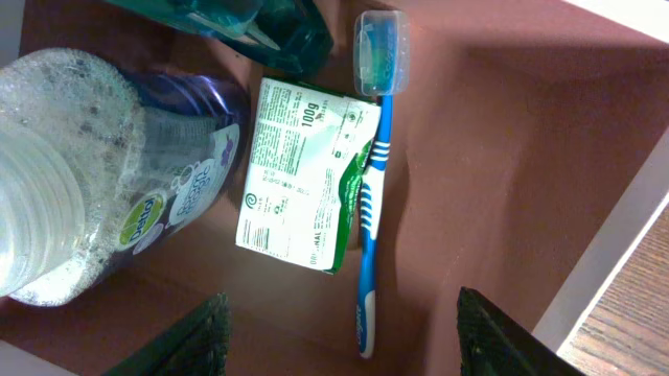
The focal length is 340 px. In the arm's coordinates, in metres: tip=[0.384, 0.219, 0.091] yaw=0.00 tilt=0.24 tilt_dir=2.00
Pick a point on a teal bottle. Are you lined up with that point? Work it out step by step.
Teal bottle: at (294, 46)
Going straight down, the gripper lands at: (348, 226)
Offset right in the image ≈ -0.021 m
Offset up in the image ≈ 0.082 m
Image right, in the arm's axes = (cos(yaw), sin(yaw)) = (cos(0.00), sin(0.00)) = (1.000, 0.000)
Image up, in the arm's axes = (-sin(yaw), cos(yaw)) = (0.000, 1.000)
Move = offset right × image right + offset up × image up = -0.021 × (1.000, 0.000) + 0.082 × (0.000, 1.000) = (-0.021, 0.082) m
New position = tip + move = (0.384, 0.219) + (-0.021, 0.082) = (0.363, 0.301) m
Distance to move = √((-0.021)² + 0.082²) = 0.085 m
Lined up (within 0.02 m)? 0.085 ≥ 0.02, so no
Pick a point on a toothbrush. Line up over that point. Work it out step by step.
Toothbrush: at (374, 172)
Going straight down, the gripper lands at: (348, 226)
Offset right in the image ≈ 0.013 m
Offset up in the image ≈ 0.026 m
Image right, in the arm's axes = (cos(yaw), sin(yaw)) = (cos(0.00), sin(0.00)) = (1.000, 0.000)
Image up, in the arm's axes = (-sin(yaw), cos(yaw)) = (0.000, 1.000)
Move = offset right × image right + offset up × image up = 0.013 × (1.000, 0.000) + 0.026 × (0.000, 1.000) = (0.013, 0.026) m
New position = tip + move = (0.384, 0.219) + (0.013, 0.026) = (0.397, 0.245) m
Distance to move = √(0.013² + 0.026²) = 0.029 m
Lined up to begin with (within 0.02 m)? 0.029 ≥ 0.02, so no
